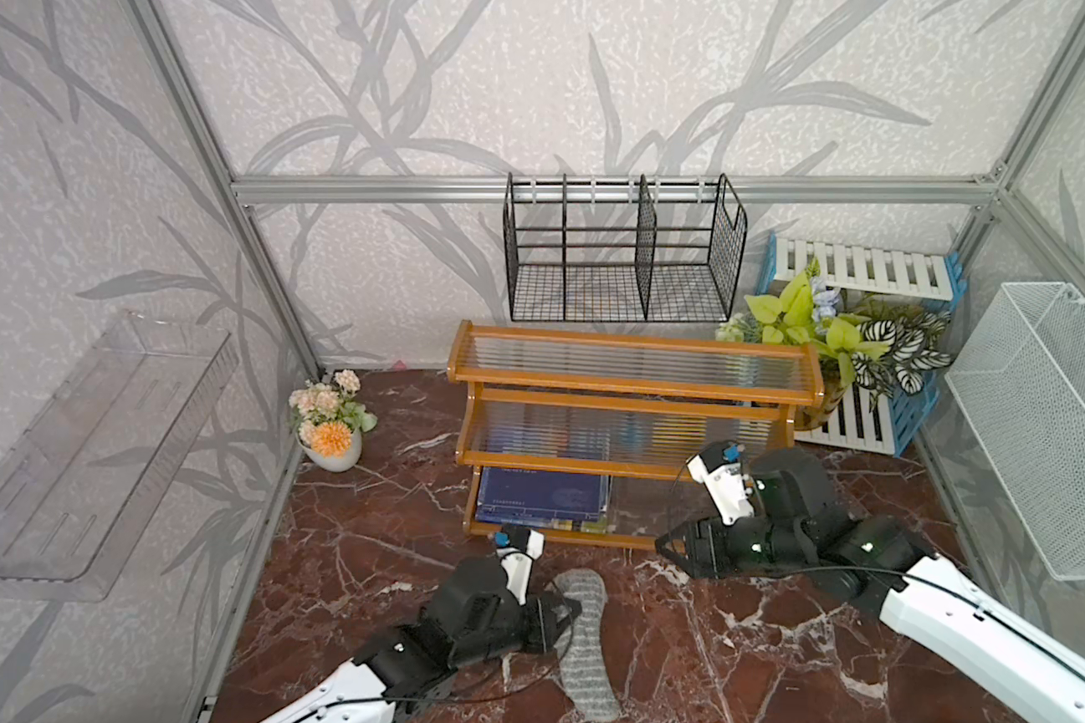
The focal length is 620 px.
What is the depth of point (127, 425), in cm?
77.7
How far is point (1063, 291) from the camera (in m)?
0.816
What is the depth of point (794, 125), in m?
0.912
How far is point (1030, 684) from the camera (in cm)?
44.6
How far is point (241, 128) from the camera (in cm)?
90.0
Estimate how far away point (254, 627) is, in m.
0.901
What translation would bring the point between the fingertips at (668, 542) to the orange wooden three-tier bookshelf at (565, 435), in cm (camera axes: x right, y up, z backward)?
-13.6, 12.3, -31.7
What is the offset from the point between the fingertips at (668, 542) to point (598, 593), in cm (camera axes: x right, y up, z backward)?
-8.5, -8.1, -6.2
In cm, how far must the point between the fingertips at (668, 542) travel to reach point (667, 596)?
20.9
